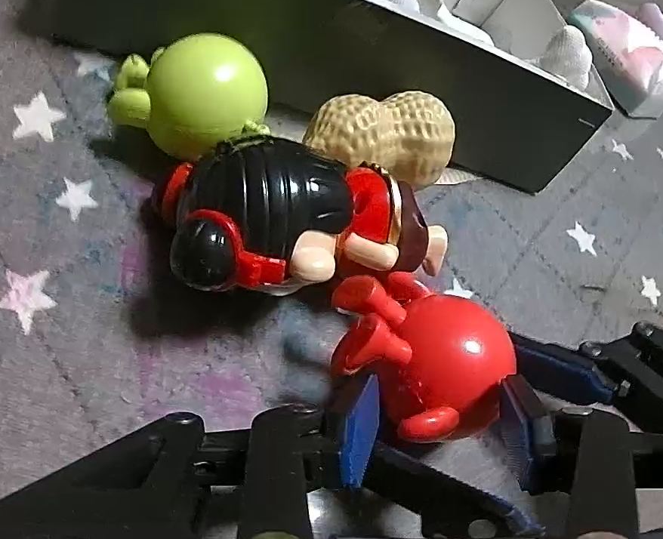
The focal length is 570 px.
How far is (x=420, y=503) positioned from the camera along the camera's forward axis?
145 millimetres

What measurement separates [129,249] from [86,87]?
86 mm

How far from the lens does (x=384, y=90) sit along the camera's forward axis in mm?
249

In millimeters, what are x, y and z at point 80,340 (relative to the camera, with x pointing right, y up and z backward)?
(-81, -23, -165)

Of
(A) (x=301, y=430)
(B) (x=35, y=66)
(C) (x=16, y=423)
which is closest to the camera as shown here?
(A) (x=301, y=430)

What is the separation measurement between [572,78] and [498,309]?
0.437 ft

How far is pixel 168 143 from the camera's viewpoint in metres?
0.20

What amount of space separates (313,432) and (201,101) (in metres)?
0.13

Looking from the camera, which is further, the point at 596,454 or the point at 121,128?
the point at 121,128

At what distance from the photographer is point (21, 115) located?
198 millimetres

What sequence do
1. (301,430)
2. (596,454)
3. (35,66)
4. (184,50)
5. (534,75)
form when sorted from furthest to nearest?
(534,75), (35,66), (184,50), (301,430), (596,454)

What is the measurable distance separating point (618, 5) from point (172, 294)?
2.14m

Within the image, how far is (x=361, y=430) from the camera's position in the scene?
0.394 ft

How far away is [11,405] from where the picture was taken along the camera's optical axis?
144 millimetres

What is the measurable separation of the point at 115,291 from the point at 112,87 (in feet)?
0.33

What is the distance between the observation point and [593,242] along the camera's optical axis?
0.31 meters

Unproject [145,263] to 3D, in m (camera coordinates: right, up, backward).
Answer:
(-0.066, 0.002, -0.190)

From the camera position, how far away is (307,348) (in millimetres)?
199

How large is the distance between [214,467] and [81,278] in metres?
0.11

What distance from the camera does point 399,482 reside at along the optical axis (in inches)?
5.83

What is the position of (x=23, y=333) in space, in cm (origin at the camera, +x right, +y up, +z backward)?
(-9.9, -2.0, -15.8)

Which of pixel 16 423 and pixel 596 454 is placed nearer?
pixel 596 454
